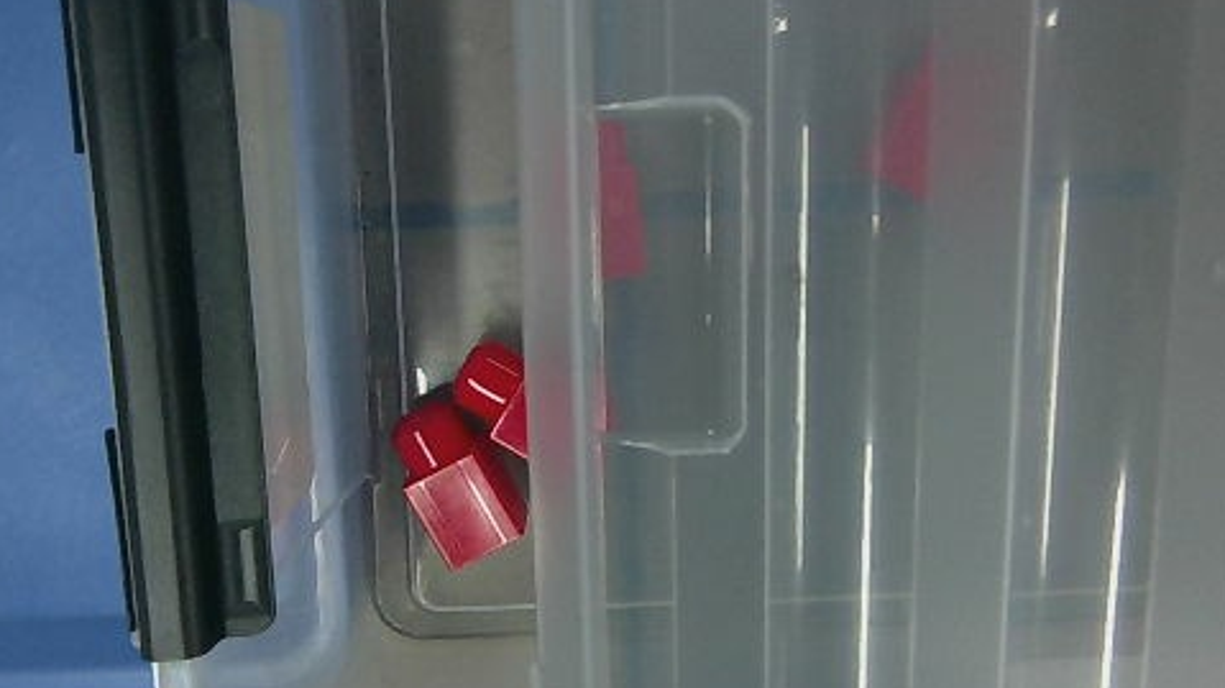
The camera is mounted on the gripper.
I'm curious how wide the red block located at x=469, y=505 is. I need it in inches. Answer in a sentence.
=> In reality, the red block located at x=469, y=505 is 1.4 inches wide.
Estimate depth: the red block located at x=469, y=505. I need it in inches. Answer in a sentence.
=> The red block located at x=469, y=505 has a depth from the camera of 16.9 inches.
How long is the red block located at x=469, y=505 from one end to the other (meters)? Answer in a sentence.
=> The longest side of the red block located at x=469, y=505 is approximately 0.058 meters.
